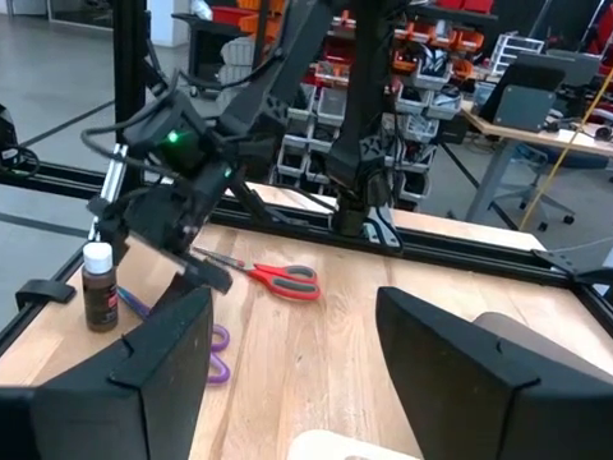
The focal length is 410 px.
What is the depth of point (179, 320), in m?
0.08
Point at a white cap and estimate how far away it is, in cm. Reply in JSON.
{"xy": [96, 251], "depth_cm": 40.7}
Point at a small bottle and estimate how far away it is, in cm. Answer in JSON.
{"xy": [100, 286], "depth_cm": 41.6}
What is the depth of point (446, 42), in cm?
186.8
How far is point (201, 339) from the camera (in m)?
0.09
